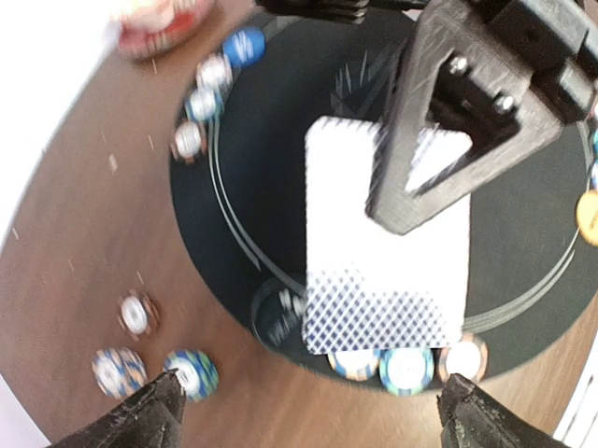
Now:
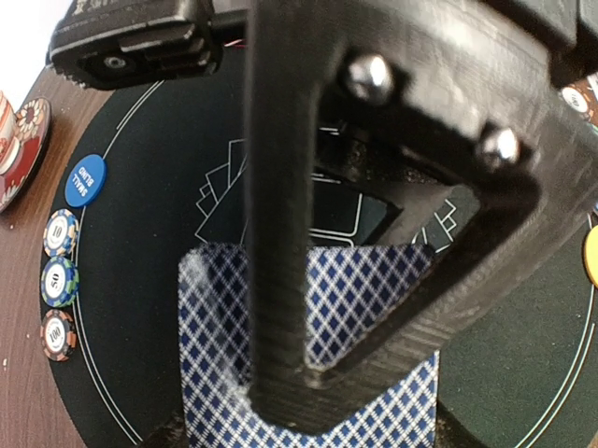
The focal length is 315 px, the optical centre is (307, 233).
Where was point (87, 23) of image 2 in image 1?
out of view
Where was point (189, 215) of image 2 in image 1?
[328, 89]
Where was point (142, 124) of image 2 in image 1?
[299, 27]
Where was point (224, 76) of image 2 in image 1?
[367, 15]
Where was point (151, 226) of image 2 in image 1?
[298, 89]
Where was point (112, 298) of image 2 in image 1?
[252, 126]
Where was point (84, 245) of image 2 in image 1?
[235, 89]
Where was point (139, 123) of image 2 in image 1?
[296, 26]
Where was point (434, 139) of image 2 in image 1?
moved
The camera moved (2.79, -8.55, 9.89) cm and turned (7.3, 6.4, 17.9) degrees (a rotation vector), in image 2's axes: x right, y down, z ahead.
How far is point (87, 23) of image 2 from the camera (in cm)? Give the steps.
Match in image 1: out of view, so can't triangulate
Depth ≈ 5.7 cm
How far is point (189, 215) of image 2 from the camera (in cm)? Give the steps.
Match in image 1: (328, 89)
Lens distortion: too large to triangulate
Depth ≈ 19.6 cm
